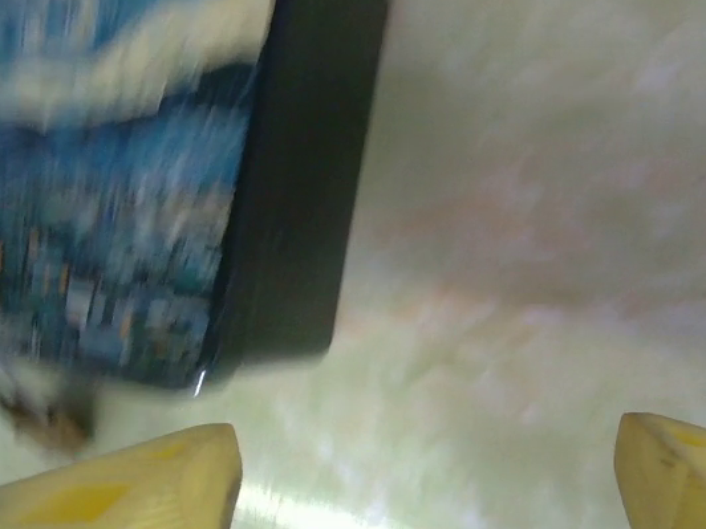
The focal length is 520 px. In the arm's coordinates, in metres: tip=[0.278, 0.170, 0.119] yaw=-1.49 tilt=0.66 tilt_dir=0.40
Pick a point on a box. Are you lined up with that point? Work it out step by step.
Box: at (122, 186)
Going straight down, the gripper lands at: (493, 386)
Offset right in the picture ≈ -0.090 m
Offset up in the picture ≈ 0.061 m
Picture right, in the arm's axes = (cos(yaw), sin(yaw)) = (cos(-1.49), sin(-1.49)) = (0.081, -0.997)
Picture up, in the arm's axes = (-sin(yaw), cos(yaw)) = (0.997, 0.081)
Move = offset right * picture right + offset up * picture up = -0.090 * (0.081, -0.997) + 0.061 * (0.997, 0.081) = (0.054, 0.095) m
New position = tip + move = (0.278, 0.170) + (0.054, 0.095) = (0.332, 0.265) m
Length of the move = sqrt(0.054^2 + 0.095^2) = 0.109 m
Lined up (within 0.02 m)? 0.109 >= 0.02, so no
